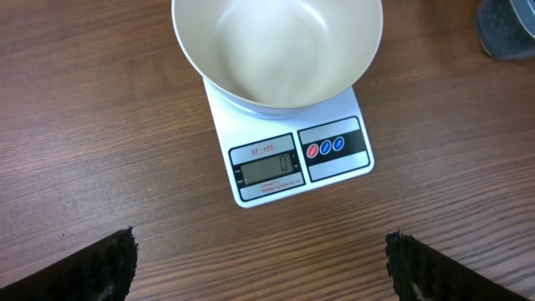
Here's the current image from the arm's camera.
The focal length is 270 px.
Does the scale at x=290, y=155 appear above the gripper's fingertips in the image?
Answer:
Yes.
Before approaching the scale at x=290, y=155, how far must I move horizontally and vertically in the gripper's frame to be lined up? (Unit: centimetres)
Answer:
Right: 2.3 centimetres, down: 5.4 centimetres.
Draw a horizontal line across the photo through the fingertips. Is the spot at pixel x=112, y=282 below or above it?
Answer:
Below.
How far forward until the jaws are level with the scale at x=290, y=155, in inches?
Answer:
Roughly 7.0 inches.
